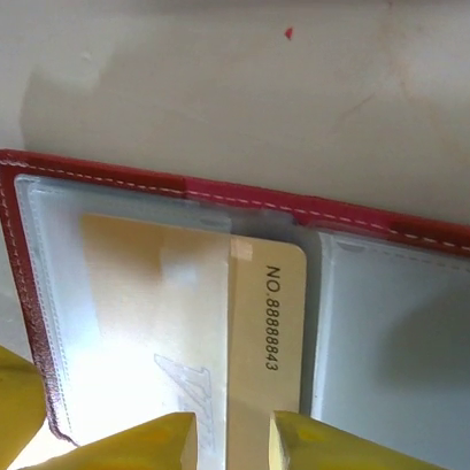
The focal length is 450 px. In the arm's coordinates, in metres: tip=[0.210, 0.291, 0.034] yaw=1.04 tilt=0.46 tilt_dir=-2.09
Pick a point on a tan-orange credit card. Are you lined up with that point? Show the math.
Tan-orange credit card: pixel (267, 331)
Where the gripper would land: (260, 394)
Error right in the picture ≈ 0.001 m
Error up in the picture ≈ 0.018 m
Picture right, in the arm's axes = (cos(yaw), sin(yaw)) = (cos(1.04), sin(1.04)) = (0.506, 0.862)
Picture up, in the arm's axes = (-sin(yaw), cos(yaw)) = (-0.862, 0.506)
Move = error right × picture right + error up × picture up = 0.001 × (0.506, 0.862) + 0.018 × (-0.862, 0.506) = (-0.015, 0.010) m
Target = tip + move = (0.210, 0.291) + (-0.015, 0.010) = (0.195, 0.301) m
Length of the move = √((-0.015)² + 0.010²) = 0.018 m
Lined up (within 0.02 m)? 0.018 < 0.02, so yes
